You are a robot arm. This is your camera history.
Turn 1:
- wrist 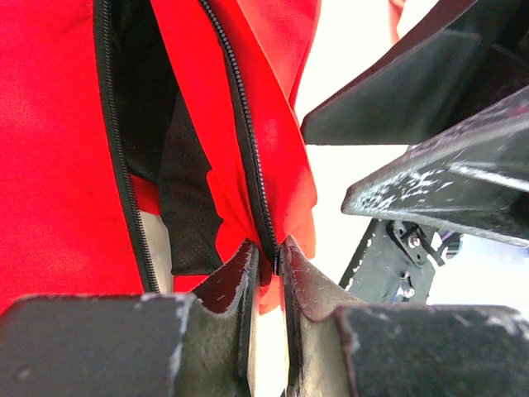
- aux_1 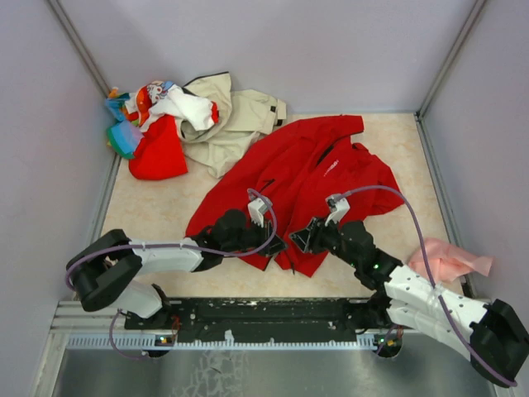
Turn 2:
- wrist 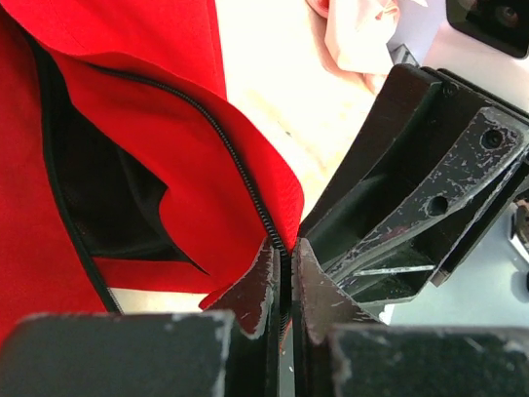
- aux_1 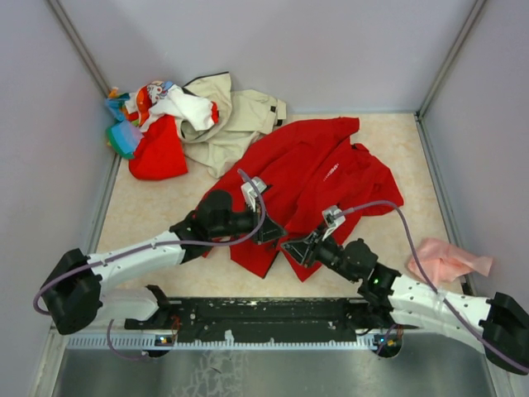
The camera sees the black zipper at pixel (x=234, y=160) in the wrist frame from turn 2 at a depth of 0.148 m.
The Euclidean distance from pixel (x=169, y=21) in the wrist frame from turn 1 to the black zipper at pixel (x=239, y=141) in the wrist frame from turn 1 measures 0.054 m.
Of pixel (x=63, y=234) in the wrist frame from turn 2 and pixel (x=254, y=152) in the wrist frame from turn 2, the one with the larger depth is pixel (x=63, y=234) in the wrist frame from turn 2.
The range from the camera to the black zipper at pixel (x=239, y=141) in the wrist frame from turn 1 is 0.126 m.
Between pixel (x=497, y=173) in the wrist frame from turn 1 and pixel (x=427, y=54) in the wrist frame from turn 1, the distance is 0.055 m.
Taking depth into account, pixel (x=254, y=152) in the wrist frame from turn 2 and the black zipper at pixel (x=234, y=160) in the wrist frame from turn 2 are 0.010 m apart.
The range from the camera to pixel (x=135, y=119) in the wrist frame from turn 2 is 0.187 m.
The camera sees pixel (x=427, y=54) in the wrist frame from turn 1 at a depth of 0.125 m.
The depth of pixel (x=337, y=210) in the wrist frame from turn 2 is 0.162 m.
